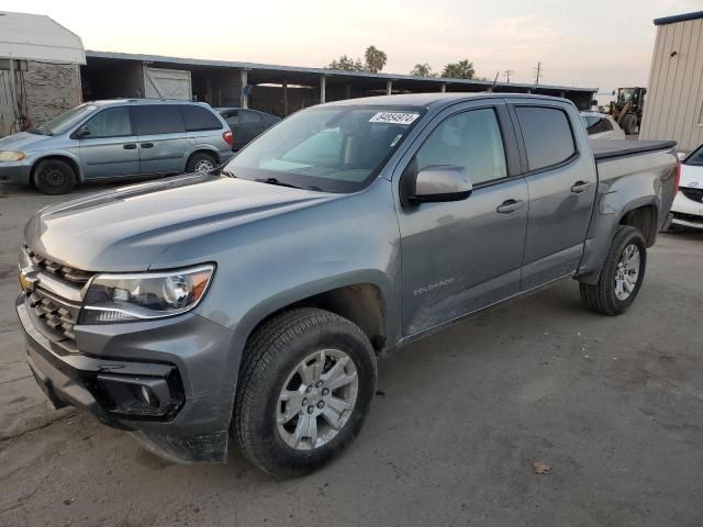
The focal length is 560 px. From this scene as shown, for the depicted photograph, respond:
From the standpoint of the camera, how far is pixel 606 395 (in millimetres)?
3531

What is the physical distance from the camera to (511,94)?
150 inches

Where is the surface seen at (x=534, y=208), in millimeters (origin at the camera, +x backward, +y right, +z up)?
(-3705, 1216, 369)

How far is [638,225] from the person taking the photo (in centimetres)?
507

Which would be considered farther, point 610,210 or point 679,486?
point 610,210

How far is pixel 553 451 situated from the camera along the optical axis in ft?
9.61

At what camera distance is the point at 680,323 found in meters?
4.75

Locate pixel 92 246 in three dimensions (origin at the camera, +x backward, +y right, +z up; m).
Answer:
(-2.30, -1.07, 0.07)

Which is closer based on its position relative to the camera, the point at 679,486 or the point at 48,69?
the point at 679,486

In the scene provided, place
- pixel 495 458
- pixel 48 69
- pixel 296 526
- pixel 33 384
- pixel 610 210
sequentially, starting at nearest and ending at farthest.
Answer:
1. pixel 296 526
2. pixel 495 458
3. pixel 33 384
4. pixel 610 210
5. pixel 48 69

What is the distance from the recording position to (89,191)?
1106 cm

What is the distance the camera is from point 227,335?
2.24 meters

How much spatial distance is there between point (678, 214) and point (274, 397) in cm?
772

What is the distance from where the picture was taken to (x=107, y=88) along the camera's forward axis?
1115 inches

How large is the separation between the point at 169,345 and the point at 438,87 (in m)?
36.2

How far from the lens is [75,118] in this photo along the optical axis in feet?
34.0

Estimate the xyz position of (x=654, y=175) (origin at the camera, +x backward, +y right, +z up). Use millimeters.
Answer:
(-4820, 2617, 765)

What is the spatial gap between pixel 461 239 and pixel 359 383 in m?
1.03

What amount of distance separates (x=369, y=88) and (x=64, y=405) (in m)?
37.9

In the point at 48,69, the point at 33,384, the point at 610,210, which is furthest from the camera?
the point at 48,69

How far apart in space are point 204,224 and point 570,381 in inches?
104

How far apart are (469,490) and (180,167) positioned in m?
9.96

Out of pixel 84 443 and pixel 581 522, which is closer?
pixel 581 522
